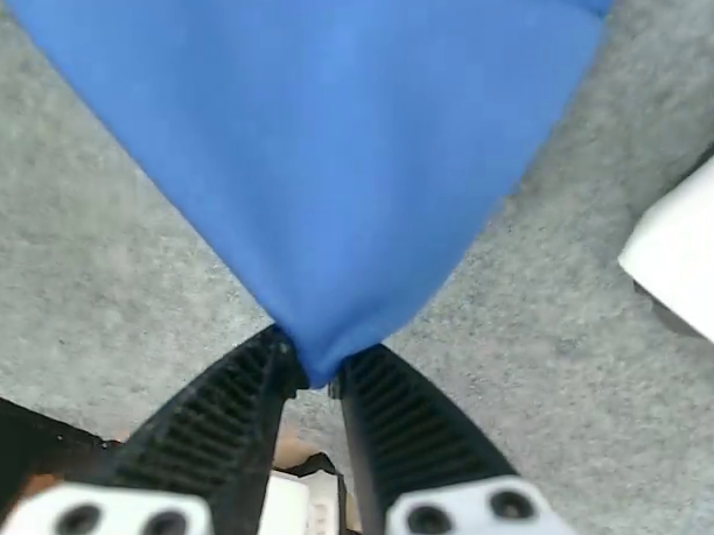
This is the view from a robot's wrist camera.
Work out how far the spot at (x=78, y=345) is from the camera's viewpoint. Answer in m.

About 0.221 metres

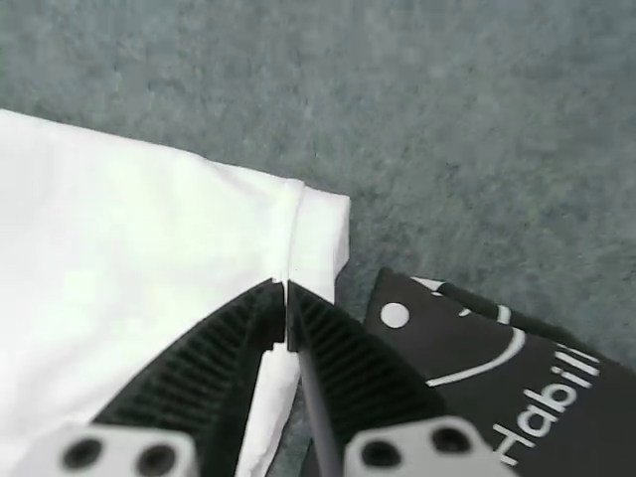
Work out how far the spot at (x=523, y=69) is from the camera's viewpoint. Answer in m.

About 0.198 metres

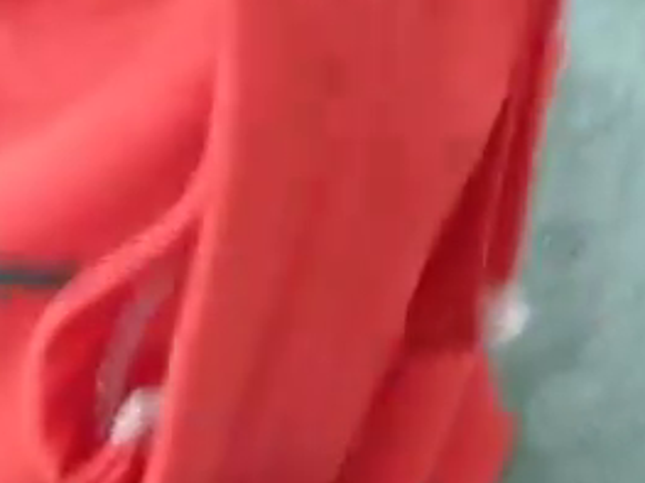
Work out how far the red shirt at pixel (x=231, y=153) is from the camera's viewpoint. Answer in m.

About 0.081 metres

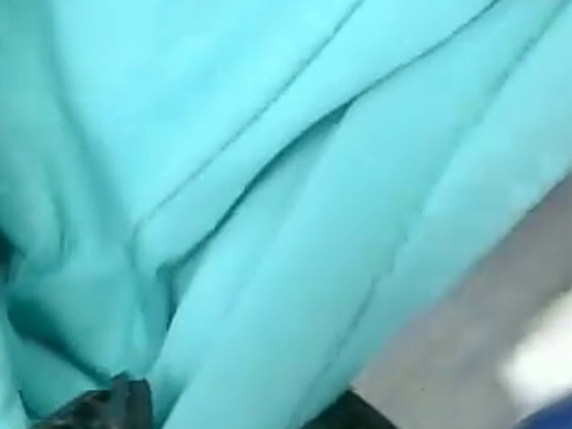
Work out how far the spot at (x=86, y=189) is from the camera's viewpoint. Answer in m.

About 0.163 metres

